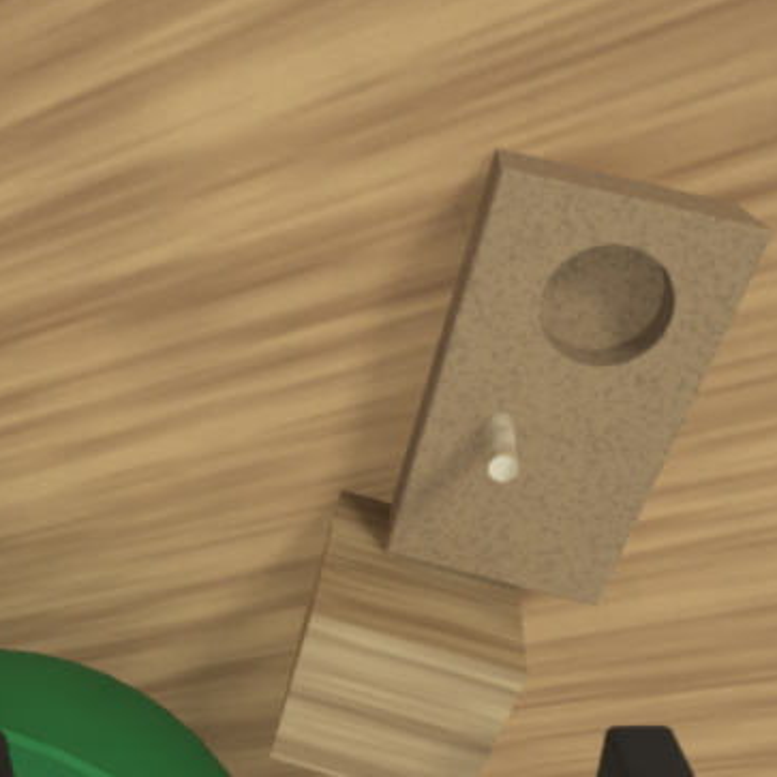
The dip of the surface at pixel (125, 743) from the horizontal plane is 76°.
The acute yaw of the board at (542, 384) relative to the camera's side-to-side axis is 76°.
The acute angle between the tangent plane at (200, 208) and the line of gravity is 90°.
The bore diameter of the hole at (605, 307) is 2.1 cm.
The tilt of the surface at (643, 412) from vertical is 90°.
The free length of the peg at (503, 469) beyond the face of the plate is 1.5 cm.
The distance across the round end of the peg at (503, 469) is 0.5 cm.
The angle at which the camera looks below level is 63°.
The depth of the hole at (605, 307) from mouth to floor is 0.7 cm.
